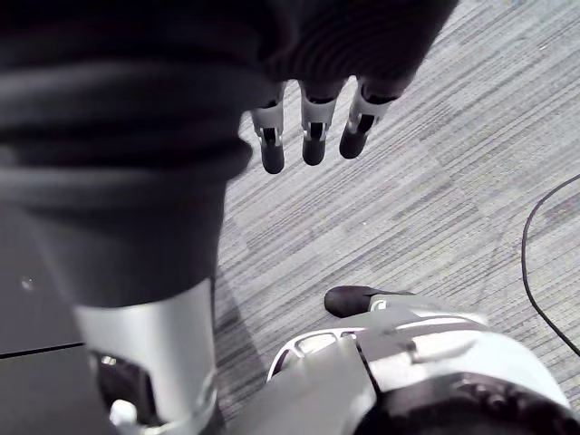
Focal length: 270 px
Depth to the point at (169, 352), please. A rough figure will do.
68 mm
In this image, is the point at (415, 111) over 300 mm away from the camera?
Yes
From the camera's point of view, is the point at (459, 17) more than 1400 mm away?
No
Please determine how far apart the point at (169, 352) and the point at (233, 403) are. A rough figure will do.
672 mm
